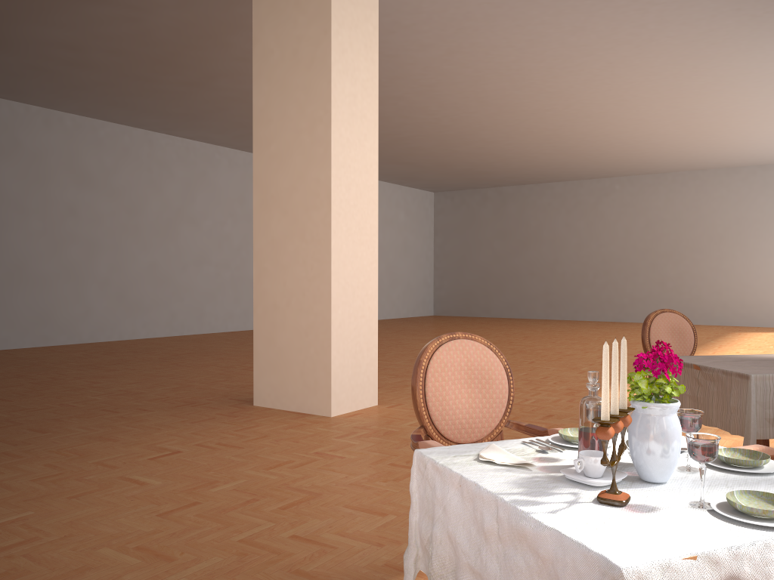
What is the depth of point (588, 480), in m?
1.448
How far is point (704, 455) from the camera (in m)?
1.253
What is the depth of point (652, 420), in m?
1.388
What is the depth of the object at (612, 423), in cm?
131.2
